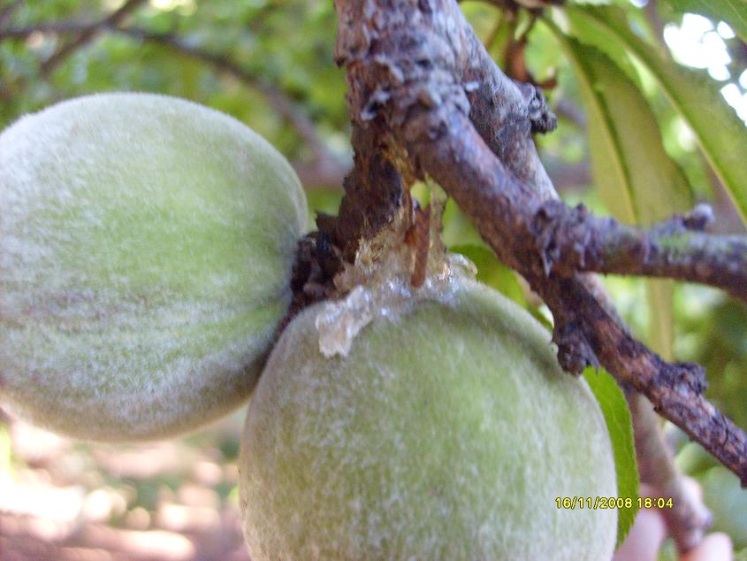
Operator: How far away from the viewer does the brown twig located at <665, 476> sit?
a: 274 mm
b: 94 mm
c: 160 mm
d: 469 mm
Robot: c
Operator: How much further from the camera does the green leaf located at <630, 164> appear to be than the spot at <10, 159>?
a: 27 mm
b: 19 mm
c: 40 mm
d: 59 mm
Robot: c
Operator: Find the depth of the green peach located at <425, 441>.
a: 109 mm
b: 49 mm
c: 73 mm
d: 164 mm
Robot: a
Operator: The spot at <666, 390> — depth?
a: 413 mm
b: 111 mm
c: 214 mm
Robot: b
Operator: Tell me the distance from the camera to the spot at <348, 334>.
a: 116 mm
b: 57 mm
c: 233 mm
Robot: a
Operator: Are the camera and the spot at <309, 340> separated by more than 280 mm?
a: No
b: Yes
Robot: a
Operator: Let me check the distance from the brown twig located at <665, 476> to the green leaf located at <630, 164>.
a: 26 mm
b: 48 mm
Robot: b
